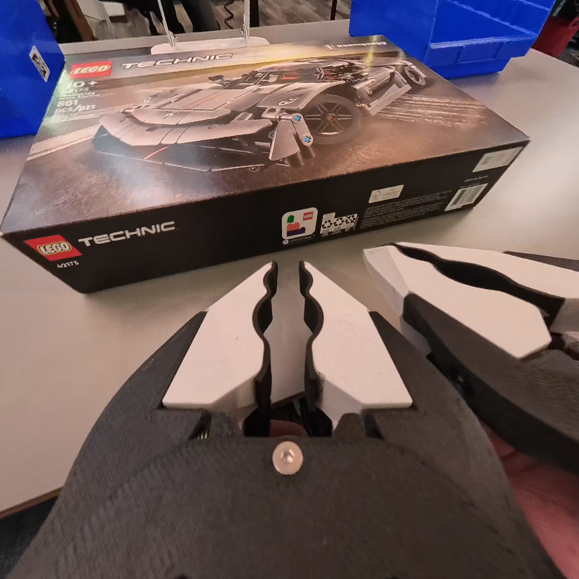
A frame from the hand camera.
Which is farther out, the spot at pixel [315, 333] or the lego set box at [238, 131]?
the lego set box at [238, 131]

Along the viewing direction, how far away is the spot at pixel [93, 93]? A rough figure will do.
approximately 23cm

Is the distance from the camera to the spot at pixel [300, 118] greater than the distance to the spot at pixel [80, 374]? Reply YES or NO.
YES

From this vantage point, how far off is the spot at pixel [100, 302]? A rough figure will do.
approximately 19cm

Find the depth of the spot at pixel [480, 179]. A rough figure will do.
approximately 22cm

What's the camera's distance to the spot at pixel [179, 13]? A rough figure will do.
approximately 242cm

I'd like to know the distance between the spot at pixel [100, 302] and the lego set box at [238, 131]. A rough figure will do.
approximately 18cm

